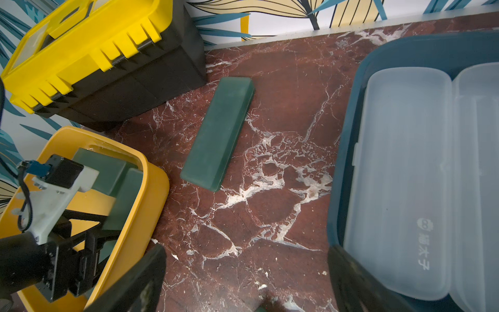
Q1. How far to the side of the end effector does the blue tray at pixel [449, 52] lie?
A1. I'd say 21.2cm right.

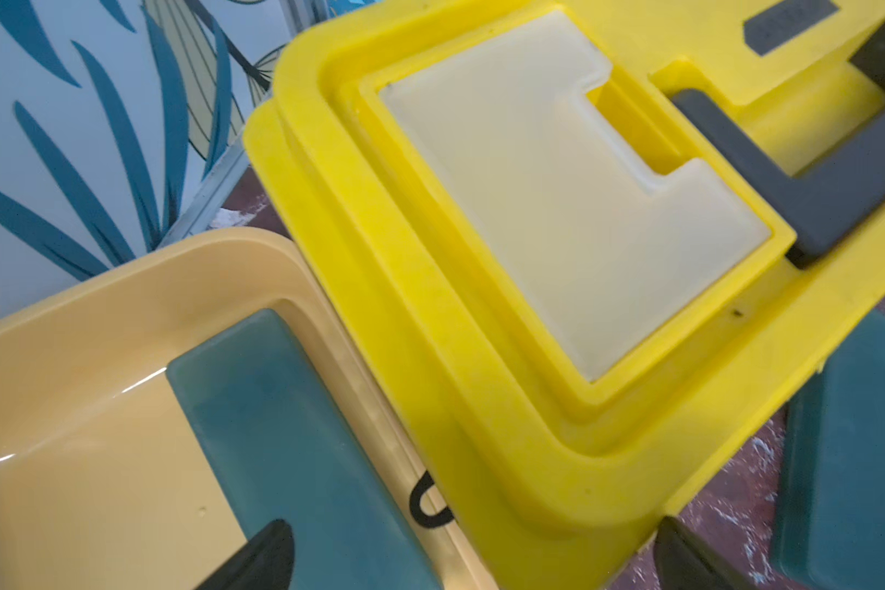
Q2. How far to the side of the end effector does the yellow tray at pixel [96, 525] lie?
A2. I'd say 21.5cm left.

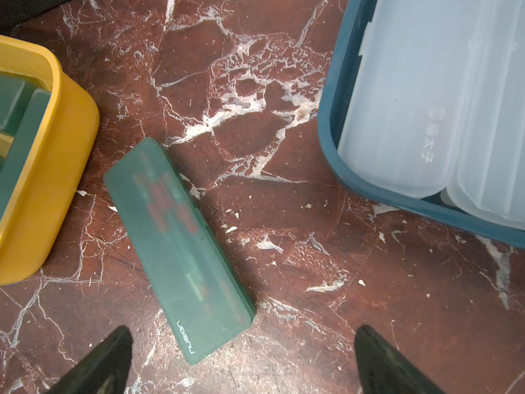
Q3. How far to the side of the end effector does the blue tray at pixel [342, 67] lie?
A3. I'd say 6.9cm right.

